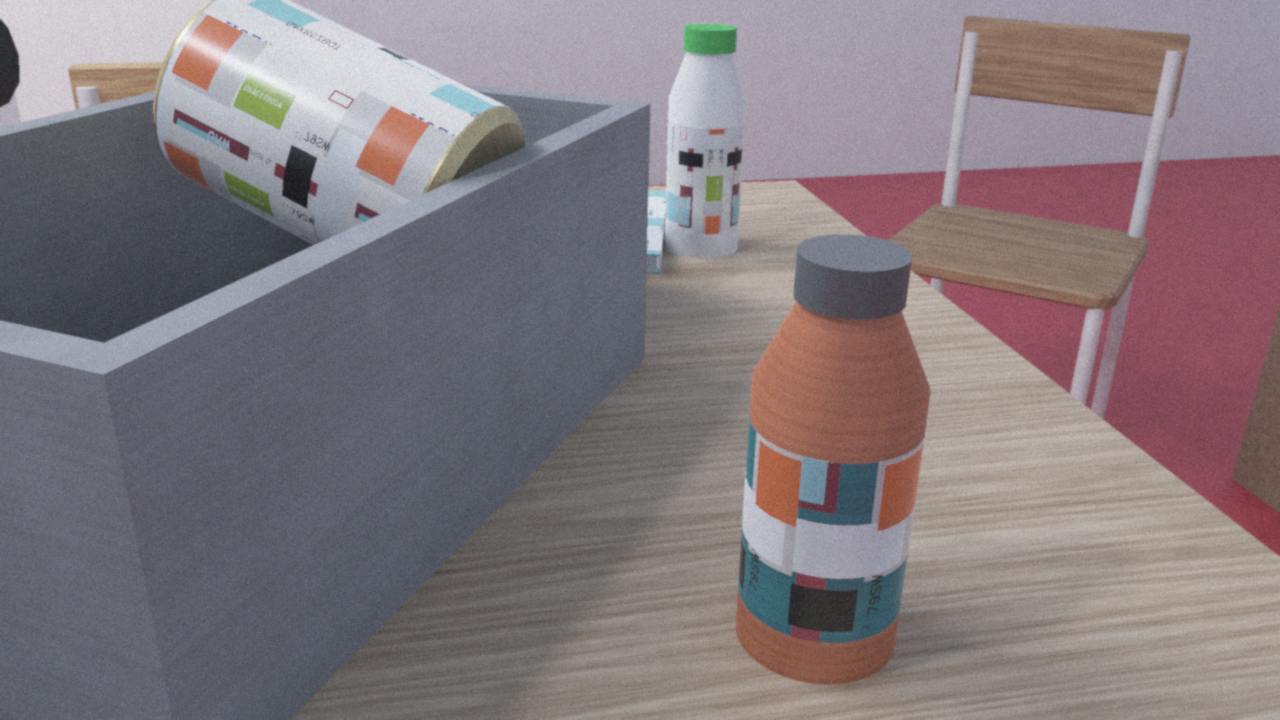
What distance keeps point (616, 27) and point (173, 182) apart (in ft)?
11.873

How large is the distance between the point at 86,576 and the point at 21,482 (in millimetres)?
25

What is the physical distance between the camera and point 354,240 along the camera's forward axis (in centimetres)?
30.0

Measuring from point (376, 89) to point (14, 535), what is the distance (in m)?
0.178

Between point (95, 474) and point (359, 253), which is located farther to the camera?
point (359, 253)

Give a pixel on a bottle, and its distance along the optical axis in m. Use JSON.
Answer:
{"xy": [705, 146], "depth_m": 0.631}

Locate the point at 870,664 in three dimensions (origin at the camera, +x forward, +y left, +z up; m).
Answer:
(0.322, -0.067, -0.088)

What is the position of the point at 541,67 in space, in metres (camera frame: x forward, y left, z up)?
(3.919, 0.348, 1.035)

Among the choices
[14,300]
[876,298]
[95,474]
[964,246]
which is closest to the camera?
[95,474]

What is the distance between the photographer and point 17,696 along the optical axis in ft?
0.915

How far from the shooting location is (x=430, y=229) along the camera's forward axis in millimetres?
326

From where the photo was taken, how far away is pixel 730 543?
385mm

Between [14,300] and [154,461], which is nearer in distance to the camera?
[154,461]

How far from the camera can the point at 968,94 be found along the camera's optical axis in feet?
7.492

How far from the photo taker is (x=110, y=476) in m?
0.232

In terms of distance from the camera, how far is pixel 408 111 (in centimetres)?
35.9

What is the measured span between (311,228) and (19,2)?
2003 millimetres

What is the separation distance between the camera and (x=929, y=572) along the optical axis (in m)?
0.372
